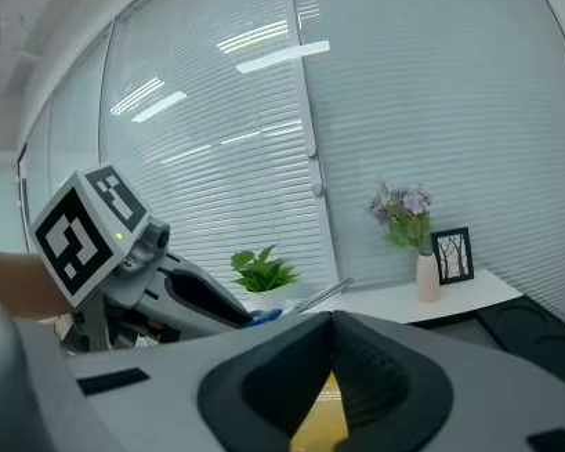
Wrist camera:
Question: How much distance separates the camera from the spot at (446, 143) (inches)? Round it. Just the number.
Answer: 17

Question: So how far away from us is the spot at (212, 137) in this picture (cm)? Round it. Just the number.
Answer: 69

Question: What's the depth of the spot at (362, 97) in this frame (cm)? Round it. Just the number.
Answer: 50

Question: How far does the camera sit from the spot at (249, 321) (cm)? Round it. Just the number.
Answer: 21

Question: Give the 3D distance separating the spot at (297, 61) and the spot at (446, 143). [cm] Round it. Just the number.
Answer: 52

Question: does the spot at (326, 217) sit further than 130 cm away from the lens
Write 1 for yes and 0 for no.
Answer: 0

